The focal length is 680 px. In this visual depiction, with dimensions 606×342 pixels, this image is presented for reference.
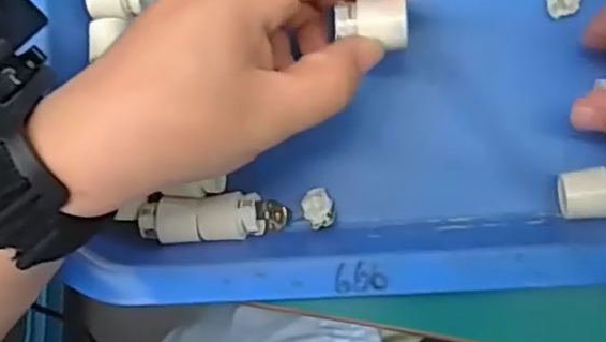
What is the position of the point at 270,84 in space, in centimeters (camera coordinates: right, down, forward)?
(-1.1, -2.9, 22.3)

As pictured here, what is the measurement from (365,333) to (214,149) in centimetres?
15.0

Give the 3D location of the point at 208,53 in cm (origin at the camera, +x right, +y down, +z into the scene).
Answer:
(-3.0, -3.7, 21.3)

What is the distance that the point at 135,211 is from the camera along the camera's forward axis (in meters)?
0.308

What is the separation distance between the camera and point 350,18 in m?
0.250

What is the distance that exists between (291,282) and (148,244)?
73 millimetres

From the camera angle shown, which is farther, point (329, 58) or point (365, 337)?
point (365, 337)

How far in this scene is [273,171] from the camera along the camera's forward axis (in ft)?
1.041

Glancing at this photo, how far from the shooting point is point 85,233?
234 mm

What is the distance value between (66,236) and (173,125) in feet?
0.175

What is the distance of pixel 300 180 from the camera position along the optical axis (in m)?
0.318

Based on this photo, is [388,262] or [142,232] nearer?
[388,262]

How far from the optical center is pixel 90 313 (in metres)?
1.096

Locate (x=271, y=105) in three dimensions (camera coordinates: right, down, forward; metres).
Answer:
(-0.011, -0.022, 0.225)

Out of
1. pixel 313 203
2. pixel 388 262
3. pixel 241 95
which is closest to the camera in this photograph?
pixel 241 95

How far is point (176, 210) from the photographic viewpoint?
12.07 inches

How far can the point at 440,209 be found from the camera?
31.2 centimetres

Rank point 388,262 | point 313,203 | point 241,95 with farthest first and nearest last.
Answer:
point 313,203 > point 388,262 > point 241,95

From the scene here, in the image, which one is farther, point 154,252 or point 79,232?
point 154,252

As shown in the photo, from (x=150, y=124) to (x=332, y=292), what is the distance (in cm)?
10.7

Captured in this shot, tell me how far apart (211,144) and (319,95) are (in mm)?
40

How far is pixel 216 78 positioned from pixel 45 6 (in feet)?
0.429

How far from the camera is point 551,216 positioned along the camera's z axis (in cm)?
29.6
